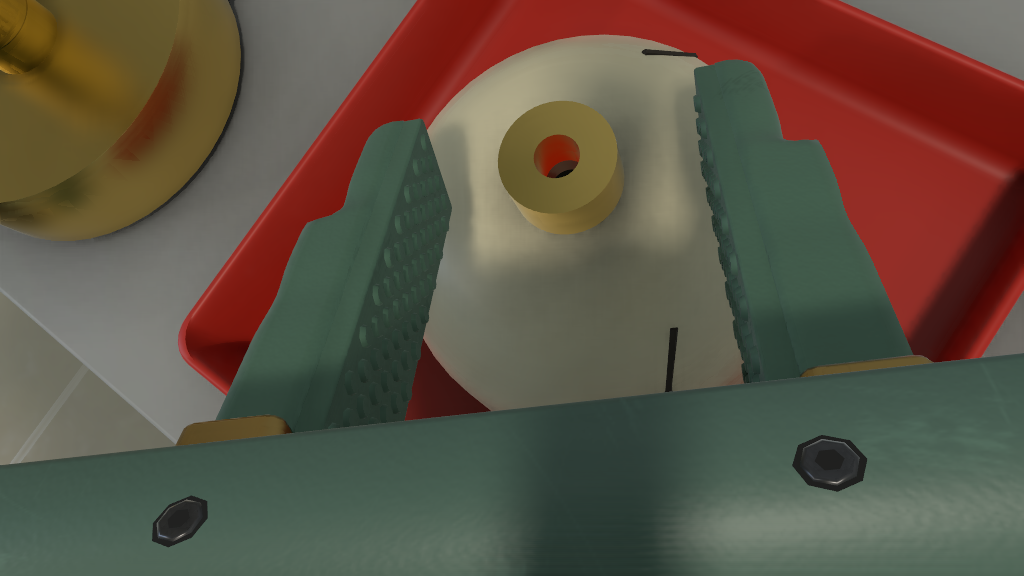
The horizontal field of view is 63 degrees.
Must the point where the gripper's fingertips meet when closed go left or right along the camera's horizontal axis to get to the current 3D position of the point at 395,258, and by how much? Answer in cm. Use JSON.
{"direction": "left", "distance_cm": 2.6}

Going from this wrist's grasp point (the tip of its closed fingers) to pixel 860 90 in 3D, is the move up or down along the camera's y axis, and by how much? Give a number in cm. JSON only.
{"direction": "up", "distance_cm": 3.2}

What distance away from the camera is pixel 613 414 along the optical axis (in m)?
0.066

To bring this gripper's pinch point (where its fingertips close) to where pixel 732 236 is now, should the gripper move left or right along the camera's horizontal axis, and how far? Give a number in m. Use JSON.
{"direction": "right", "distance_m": 0.017}

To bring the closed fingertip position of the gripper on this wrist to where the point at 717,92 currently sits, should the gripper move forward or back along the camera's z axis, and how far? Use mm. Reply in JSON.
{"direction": "back", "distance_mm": 20}

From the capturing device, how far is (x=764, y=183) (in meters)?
0.107

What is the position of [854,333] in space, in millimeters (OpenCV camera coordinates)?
(34, 5, 84)

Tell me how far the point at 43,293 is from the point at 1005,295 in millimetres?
305

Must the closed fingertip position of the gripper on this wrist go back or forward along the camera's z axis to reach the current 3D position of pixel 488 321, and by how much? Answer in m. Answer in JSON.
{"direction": "forward", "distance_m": 0.032}

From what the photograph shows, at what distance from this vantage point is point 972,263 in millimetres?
230

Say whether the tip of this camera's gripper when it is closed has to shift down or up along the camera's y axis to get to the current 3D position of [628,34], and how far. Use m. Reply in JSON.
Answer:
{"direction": "up", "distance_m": 0.056}

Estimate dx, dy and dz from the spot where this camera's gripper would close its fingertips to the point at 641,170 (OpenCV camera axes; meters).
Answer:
(0.018, 0.002, 0.025)

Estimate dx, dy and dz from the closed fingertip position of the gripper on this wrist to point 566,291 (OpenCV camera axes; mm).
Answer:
(2, 27, 24)

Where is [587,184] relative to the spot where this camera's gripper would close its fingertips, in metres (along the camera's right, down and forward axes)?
(0.005, 0.006, 0.013)

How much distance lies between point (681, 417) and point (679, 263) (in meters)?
0.111

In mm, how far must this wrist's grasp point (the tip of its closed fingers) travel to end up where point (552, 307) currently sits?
40

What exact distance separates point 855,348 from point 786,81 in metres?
0.193

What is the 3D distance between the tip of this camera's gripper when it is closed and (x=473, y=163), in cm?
4.1

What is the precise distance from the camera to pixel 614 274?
0.567 ft

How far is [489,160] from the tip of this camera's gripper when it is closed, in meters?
0.037
